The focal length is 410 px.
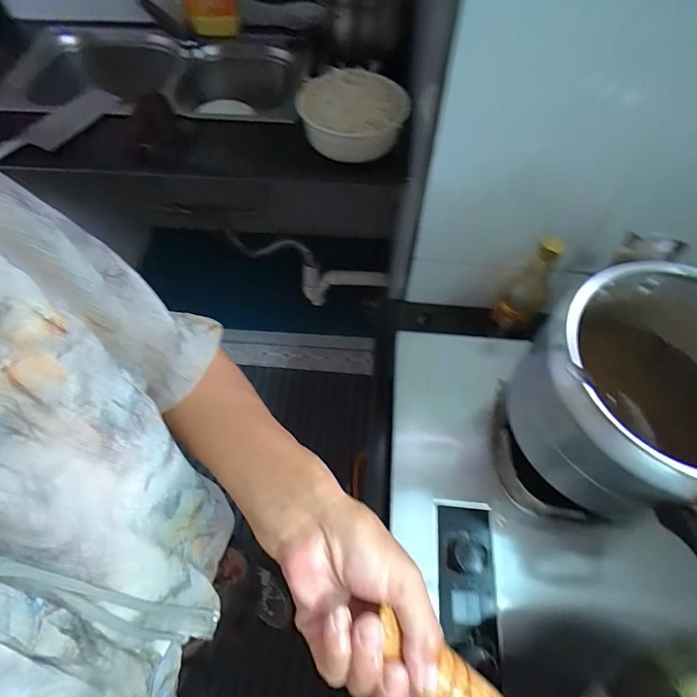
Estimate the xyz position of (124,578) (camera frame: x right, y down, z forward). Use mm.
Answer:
(-133, 136, 243)

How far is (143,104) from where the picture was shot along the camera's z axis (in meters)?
0.92

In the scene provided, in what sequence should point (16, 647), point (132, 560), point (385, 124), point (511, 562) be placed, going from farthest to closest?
point (385, 124), point (511, 562), point (132, 560), point (16, 647)

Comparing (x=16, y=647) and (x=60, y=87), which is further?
(x=60, y=87)

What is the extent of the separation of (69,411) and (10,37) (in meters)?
1.54

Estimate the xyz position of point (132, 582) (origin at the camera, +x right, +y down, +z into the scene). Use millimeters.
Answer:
(-131, 142, 249)

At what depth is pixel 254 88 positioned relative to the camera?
1.18 metres

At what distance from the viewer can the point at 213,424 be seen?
1.032 ft

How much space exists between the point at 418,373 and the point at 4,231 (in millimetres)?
630

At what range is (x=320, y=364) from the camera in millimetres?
1524

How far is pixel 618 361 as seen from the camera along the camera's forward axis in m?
0.62

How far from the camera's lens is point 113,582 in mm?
237

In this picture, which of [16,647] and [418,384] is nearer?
[16,647]

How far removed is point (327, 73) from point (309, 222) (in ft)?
1.99

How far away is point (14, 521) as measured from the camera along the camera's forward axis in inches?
7.39

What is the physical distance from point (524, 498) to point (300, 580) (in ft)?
1.24

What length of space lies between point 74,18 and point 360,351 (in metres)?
1.29

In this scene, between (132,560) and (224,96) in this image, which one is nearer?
(132,560)

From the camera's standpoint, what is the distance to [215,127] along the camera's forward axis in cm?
94.8

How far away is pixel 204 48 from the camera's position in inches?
43.06

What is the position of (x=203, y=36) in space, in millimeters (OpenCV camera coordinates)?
(-380, -816, 1072)

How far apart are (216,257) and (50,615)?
1.44 m

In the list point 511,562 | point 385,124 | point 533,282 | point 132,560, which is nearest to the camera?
point 132,560
